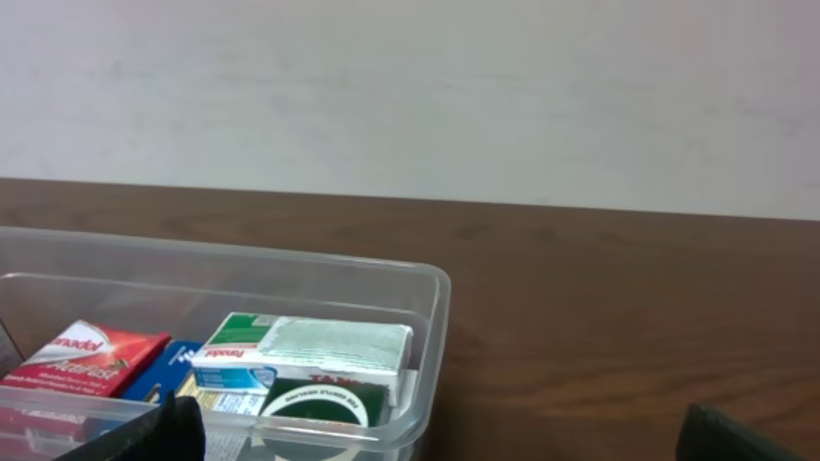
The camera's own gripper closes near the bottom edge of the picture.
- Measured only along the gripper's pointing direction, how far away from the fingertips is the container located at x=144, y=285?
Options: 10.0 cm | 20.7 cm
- 20.7 cm
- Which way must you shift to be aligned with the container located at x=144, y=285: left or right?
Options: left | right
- left
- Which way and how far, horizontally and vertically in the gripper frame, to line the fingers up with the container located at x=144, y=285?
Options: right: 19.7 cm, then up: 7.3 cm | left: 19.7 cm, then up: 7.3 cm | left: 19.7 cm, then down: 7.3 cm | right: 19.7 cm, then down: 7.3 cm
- left: 19.7 cm, then down: 7.3 cm
